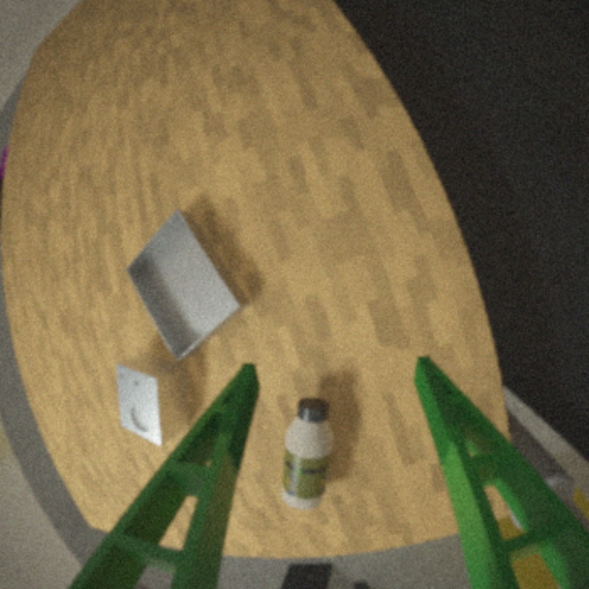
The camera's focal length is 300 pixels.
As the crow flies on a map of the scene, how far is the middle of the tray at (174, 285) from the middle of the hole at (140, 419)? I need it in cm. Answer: 15.3
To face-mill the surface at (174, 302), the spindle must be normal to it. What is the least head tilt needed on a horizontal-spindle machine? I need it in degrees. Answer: 90
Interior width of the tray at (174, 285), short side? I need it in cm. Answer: 9.7
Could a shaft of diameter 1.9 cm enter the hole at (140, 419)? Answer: Yep
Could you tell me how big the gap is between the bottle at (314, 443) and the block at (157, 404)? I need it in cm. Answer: 13.5
